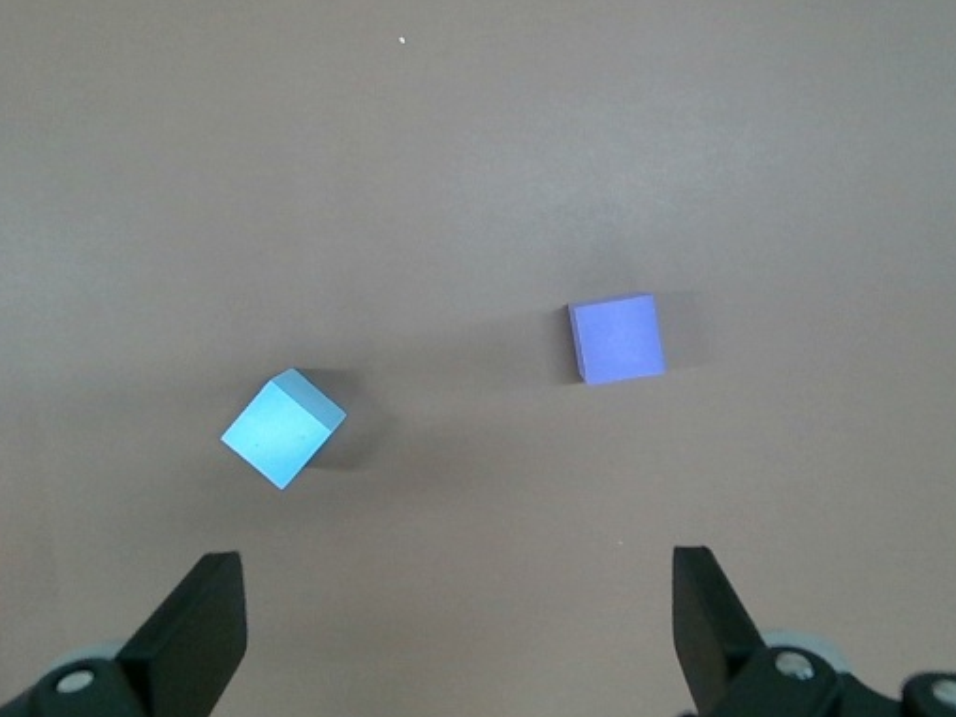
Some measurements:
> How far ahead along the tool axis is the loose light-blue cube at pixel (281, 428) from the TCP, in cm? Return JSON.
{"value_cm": 37.4}
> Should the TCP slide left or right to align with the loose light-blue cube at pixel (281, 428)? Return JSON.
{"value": "left"}
